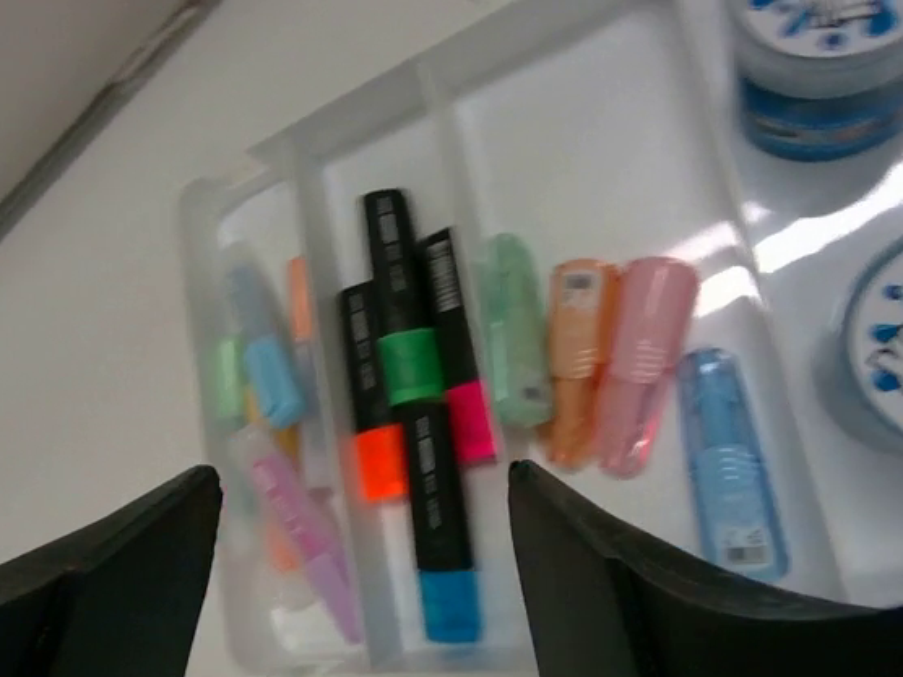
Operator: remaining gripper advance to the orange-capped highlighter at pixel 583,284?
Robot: The forward distance from the fingertips along the gripper's axis to the orange-capped highlighter at pixel 583,284 is 4.8 in.
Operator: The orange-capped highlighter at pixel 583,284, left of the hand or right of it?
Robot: Compared with the jaws, the orange-capped highlighter at pixel 583,284 is off to the right.
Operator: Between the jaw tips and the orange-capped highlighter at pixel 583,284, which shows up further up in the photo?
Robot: In the photo, the orange-capped highlighter at pixel 583,284 appears further up.
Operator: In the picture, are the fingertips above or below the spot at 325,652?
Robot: In the picture, the fingertips are above the spot at 325,652.
